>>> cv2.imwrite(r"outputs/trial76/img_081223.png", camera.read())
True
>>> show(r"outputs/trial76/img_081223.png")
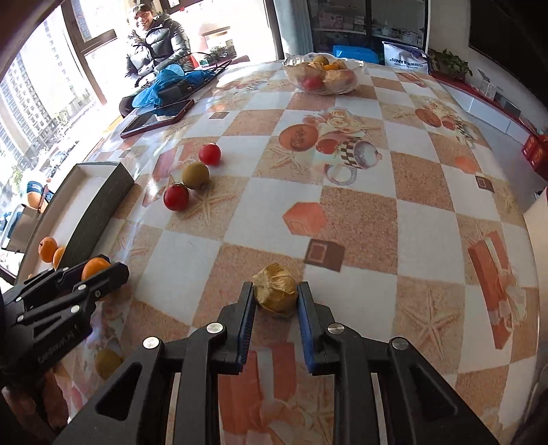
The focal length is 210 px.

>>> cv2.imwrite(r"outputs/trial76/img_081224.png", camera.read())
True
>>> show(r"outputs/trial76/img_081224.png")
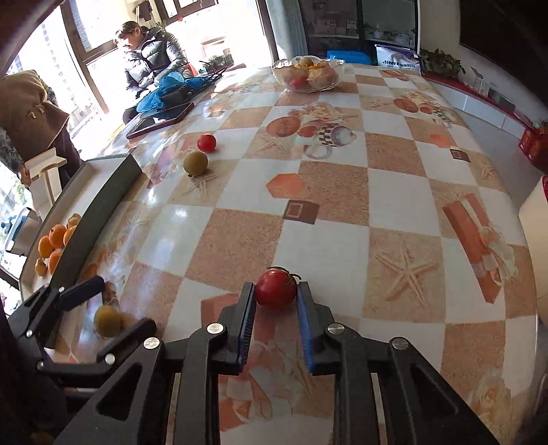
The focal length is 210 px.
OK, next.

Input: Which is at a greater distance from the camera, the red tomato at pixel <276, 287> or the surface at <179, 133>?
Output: The surface at <179, 133>.
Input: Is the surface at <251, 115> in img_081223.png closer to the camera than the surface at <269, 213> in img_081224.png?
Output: Nope.
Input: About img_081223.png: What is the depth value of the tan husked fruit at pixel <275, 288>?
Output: 103 mm.
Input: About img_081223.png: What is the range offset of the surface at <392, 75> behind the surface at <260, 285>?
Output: 189 mm.
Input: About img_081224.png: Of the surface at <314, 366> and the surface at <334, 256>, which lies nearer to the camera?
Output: The surface at <314, 366>.
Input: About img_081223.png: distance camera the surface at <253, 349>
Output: 114 mm.
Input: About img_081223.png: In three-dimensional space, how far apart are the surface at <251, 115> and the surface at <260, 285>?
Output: 231 mm.
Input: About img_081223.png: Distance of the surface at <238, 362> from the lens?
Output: 61 mm.
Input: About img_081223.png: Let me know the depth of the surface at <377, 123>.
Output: 207 mm.
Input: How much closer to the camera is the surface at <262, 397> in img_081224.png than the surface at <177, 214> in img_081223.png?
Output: 79 mm.
